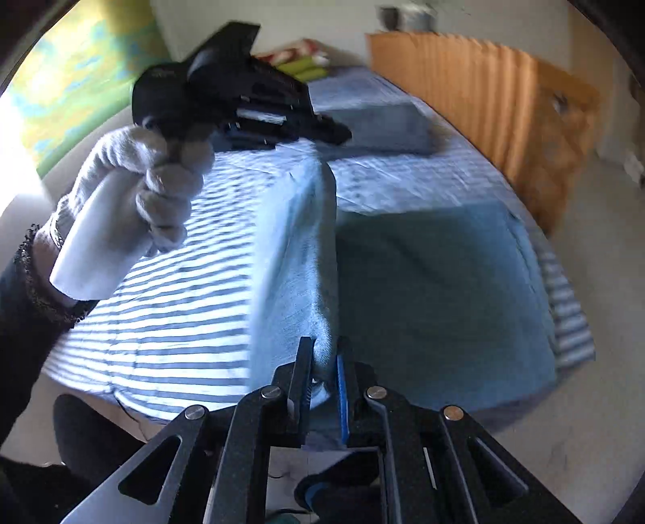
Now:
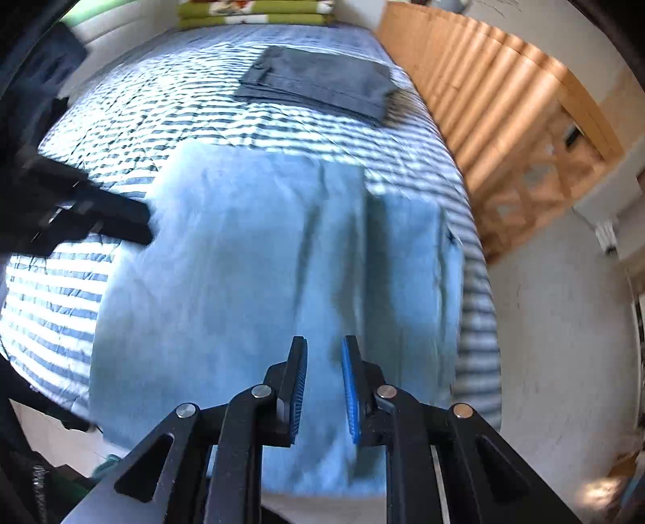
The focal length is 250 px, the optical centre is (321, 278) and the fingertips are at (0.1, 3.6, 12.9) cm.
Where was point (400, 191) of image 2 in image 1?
[471, 202]
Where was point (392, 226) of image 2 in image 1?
[474, 230]
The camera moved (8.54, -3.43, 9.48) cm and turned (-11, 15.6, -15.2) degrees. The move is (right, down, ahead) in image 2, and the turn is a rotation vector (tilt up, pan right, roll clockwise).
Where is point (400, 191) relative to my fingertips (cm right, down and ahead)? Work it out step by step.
In image 1: (471, 202)
Lens distortion: too large to triangulate
Depth by eye ≈ 27.6 cm
Right of the camera ≈ 9.5 cm
Down from the camera ≈ -10.5 cm
From the fingertips = (right, down, depth) − fingertips = (9.5, -10.5, 27.6) − (0.1, 3.6, 12.9) = (9.4, -14.1, 14.7) cm
If I closed now, would that point be between the fingertips? no
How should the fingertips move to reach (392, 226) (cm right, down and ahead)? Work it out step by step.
In image 1: (474, 230)
Lens distortion: too large to triangulate
Depth by eye ≈ 19.5 cm
Right of the camera ≈ 5.8 cm
Down from the camera ≈ -4.3 cm
From the fingertips = (right, down, depth) − fingertips = (5.8, -4.3, 19.5) − (0.1, 3.6, 12.9) = (5.7, -7.9, 6.6) cm
If I closed now, would that point be between the fingertips? no
